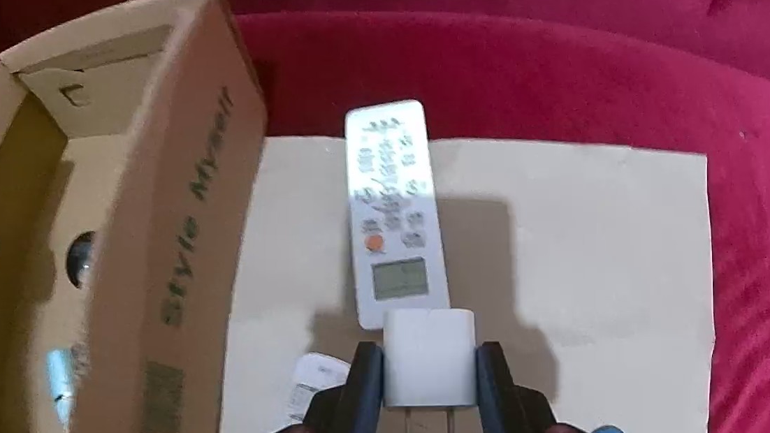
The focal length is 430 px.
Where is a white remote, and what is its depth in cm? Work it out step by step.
Pixel: (395, 207)
Edges: (350, 220), (436, 208)
Apparent size = sqrt((436 - 350)^2 + (220 - 208)^2) = 87 px
Physical size ≈ 4.7 cm
Distance = focal length * physical size / apparent size = 430 * 4.7 / 87 = 23.2 cm
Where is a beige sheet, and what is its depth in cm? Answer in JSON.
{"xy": [612, 262], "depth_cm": 23.5}
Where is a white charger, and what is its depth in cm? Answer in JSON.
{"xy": [428, 364], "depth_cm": 11.3}
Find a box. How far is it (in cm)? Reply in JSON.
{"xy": [185, 248], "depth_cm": 17.6}
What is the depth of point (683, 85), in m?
0.304
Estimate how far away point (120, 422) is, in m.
0.119
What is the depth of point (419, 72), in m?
0.300
